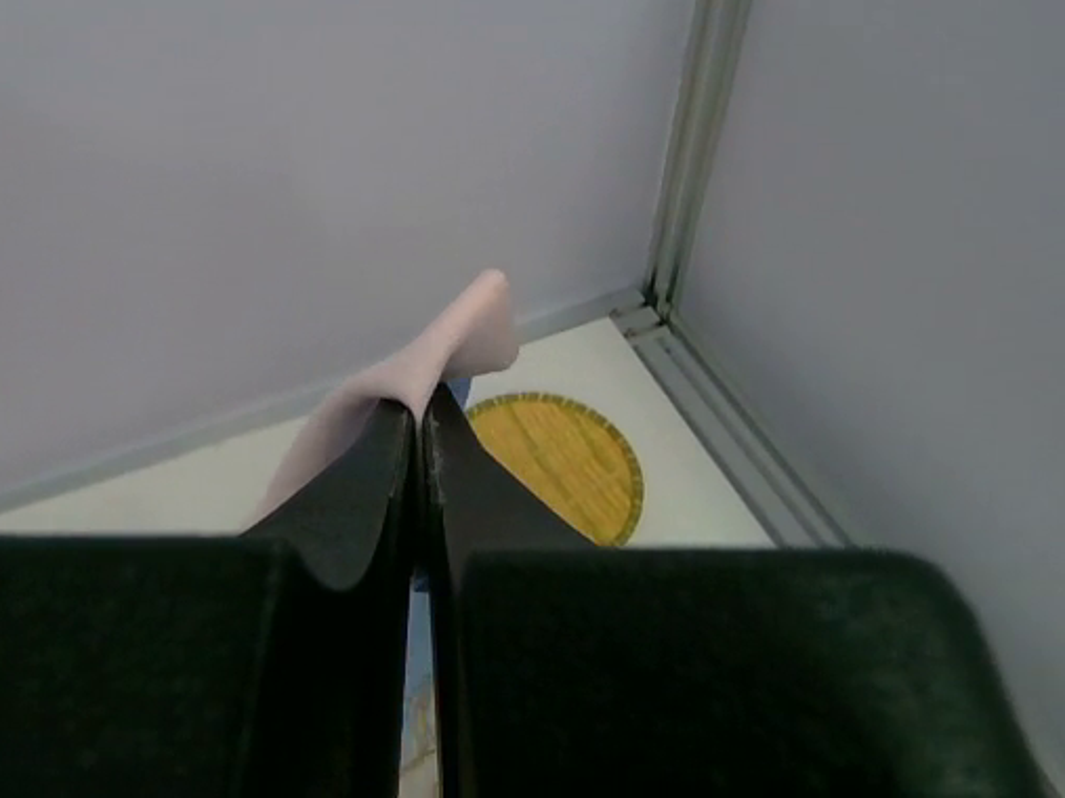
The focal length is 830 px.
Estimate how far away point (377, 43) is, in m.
0.566
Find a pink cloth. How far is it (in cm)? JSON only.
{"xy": [469, 316], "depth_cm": 13.5}
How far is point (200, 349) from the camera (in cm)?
69.8
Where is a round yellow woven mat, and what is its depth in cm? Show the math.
Location: (564, 463)
Edges: (500, 395), (639, 517)
Apparent span = sqrt((639 - 500)^2 + (517 - 395)^2) = 185 px
Physical span ≈ 15.9 cm
Depth = focal length * physical span / apparent span = 830 * 15.9 / 185 = 71.3 cm
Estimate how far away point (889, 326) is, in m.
0.587
